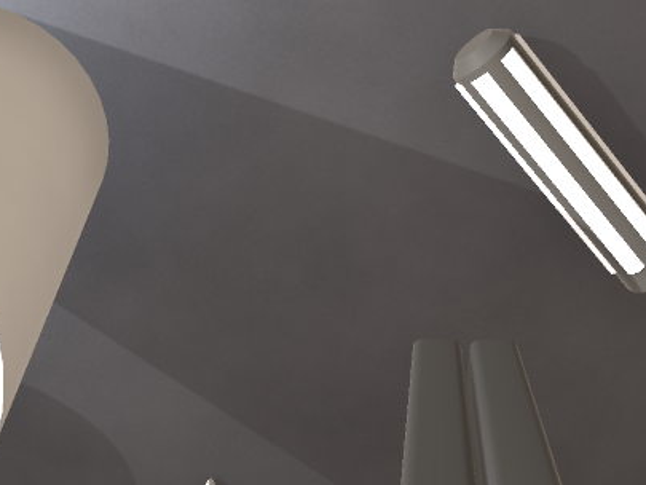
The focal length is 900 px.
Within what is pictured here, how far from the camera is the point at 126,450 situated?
0.898 ft

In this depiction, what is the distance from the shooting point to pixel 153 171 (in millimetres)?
234

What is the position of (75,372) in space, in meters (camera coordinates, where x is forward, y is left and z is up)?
(0.263, 0.070, -0.037)

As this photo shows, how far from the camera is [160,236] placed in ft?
0.795

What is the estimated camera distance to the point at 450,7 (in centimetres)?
21.1

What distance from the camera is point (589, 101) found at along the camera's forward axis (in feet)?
0.715

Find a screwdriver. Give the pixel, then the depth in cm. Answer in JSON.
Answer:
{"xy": [581, 176], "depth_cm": 20.8}

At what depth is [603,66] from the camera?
21.4 centimetres

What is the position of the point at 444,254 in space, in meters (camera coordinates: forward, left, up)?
(0.239, -0.033, -0.003)

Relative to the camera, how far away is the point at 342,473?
0.272 m

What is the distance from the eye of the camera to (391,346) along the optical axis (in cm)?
25.2

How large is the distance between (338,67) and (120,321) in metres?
0.095
